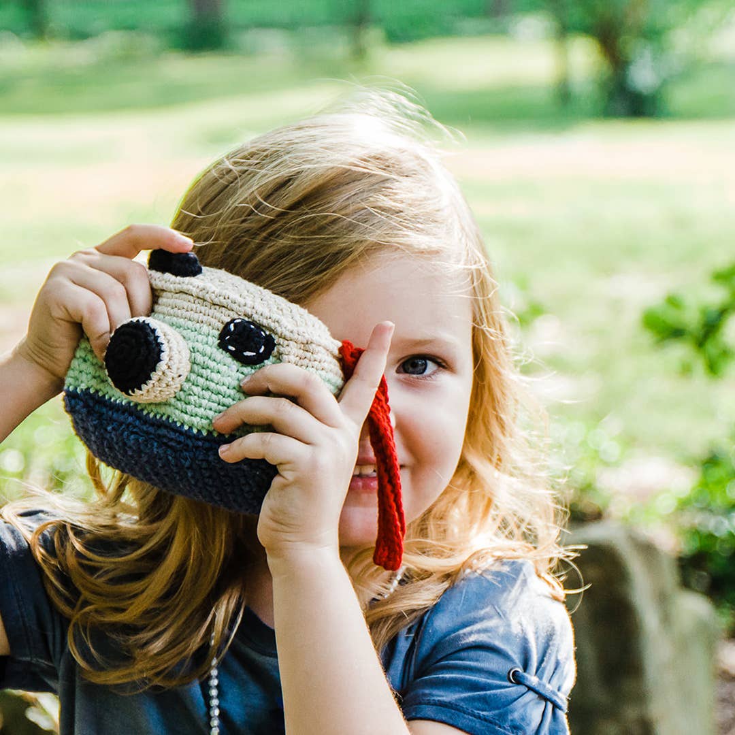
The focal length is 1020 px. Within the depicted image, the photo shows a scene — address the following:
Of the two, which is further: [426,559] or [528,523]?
[528,523]

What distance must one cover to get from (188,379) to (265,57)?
19.2 metres

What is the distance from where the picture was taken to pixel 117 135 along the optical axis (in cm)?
1262

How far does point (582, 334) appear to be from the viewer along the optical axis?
20.0ft

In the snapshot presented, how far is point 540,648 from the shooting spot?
5.30 feet

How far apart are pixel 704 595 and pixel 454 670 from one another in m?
2.45

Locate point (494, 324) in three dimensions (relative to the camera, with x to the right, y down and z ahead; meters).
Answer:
(0.22, -0.08, 1.81)

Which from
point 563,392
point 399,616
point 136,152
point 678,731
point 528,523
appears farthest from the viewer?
point 136,152

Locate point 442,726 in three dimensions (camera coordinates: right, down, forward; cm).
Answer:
(11, 52, 148)

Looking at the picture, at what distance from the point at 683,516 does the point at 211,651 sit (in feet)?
8.74

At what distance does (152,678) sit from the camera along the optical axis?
161 centimetres

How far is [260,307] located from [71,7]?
24224 millimetres

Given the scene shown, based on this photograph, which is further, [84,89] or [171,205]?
[84,89]

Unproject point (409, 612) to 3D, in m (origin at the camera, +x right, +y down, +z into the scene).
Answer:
(0.07, 0.39, 1.63)

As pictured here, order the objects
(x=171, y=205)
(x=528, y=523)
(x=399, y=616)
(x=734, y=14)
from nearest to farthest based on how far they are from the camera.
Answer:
(x=399, y=616)
(x=528, y=523)
(x=171, y=205)
(x=734, y=14)

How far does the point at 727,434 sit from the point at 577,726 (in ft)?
7.19

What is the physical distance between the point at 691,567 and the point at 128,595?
8.62 ft

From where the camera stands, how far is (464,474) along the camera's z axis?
1.90 metres

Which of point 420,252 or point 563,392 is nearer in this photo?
point 420,252

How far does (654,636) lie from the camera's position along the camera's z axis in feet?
8.84

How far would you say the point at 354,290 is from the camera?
152 cm

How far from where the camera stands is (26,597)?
5.43 feet

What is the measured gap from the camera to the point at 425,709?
4.88 feet
